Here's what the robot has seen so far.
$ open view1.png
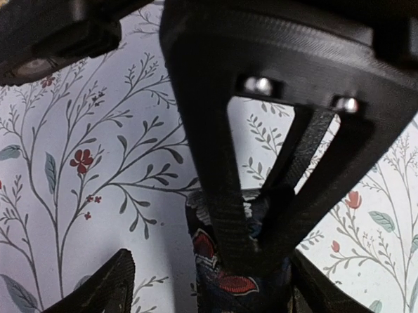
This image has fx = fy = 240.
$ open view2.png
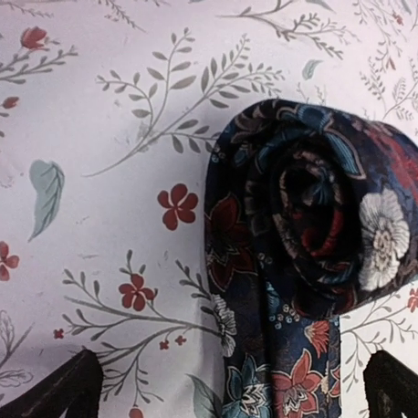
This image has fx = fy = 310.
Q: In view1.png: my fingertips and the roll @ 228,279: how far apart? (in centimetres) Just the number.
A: 1.4
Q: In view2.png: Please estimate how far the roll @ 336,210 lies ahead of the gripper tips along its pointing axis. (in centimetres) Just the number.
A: 0.7
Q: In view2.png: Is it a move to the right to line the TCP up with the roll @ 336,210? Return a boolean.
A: True
